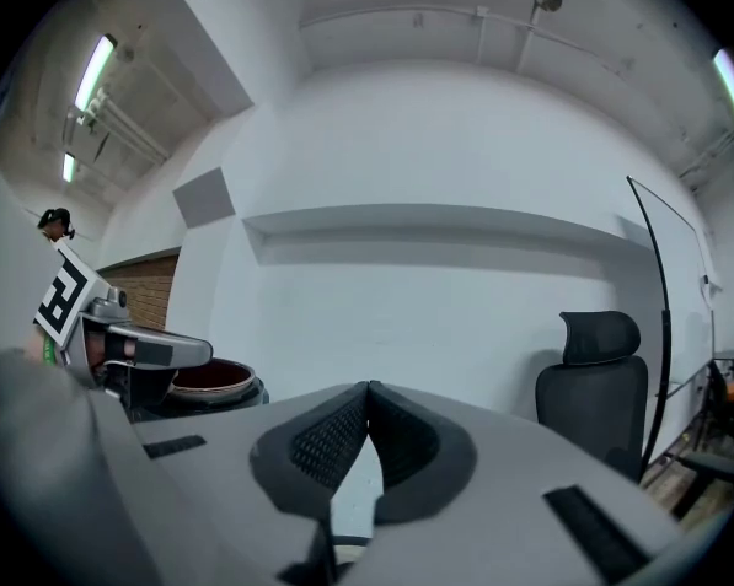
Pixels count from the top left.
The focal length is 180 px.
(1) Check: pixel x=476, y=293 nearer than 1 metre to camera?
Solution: Yes.
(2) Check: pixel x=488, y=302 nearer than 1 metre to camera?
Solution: Yes.
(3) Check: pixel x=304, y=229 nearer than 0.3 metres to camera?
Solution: No.
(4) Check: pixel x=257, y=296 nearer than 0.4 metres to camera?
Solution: No.
